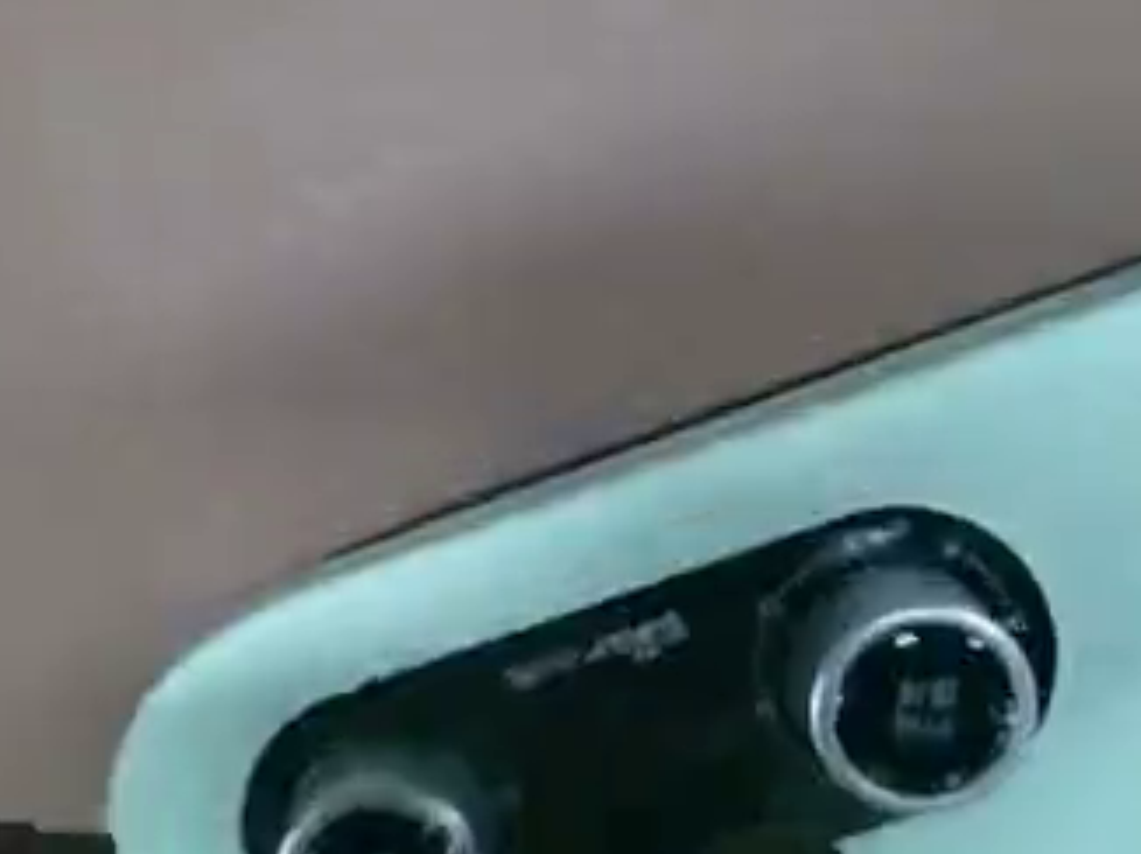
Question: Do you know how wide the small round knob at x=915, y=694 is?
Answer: 3.1 cm

